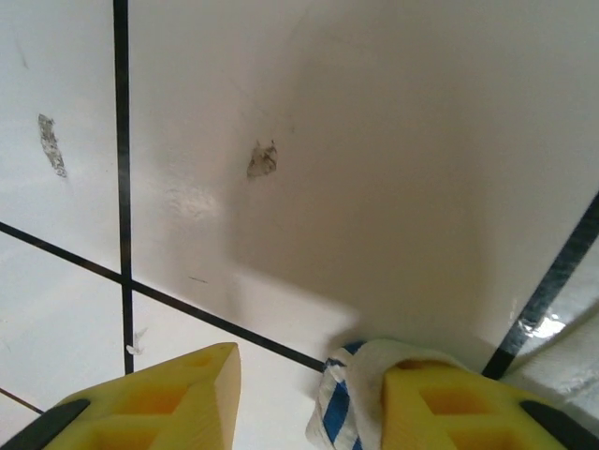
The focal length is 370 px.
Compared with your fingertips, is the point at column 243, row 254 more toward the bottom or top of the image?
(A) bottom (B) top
B

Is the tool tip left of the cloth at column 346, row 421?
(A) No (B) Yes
B

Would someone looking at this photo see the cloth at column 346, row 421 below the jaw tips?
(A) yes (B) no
A

